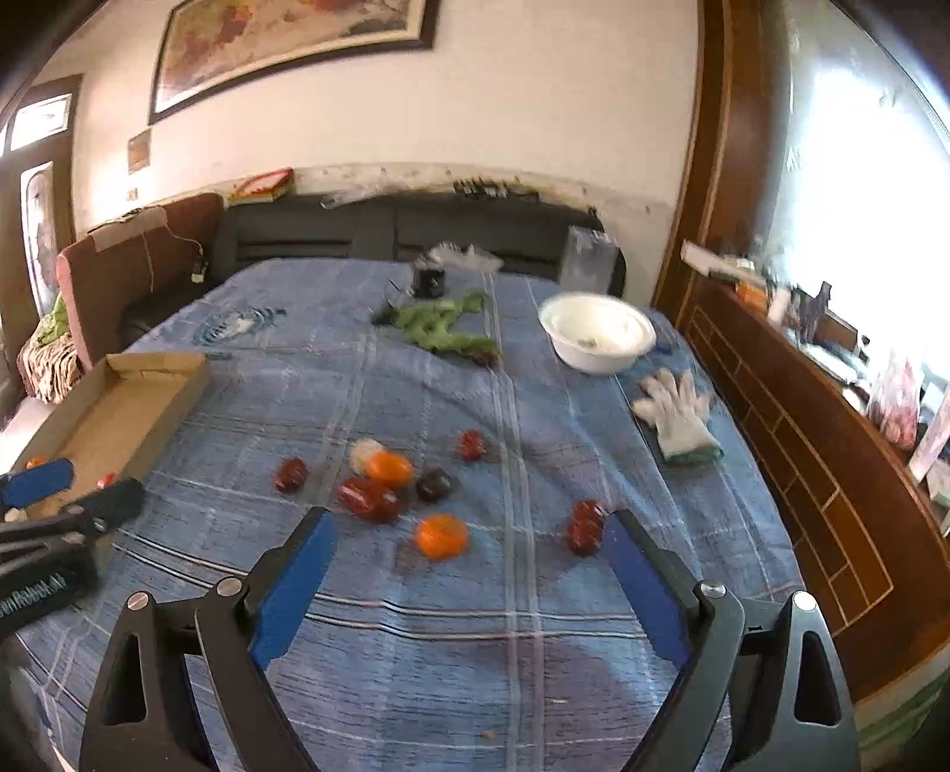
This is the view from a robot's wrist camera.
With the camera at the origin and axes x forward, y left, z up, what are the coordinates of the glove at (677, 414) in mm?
(341, -220, -5)
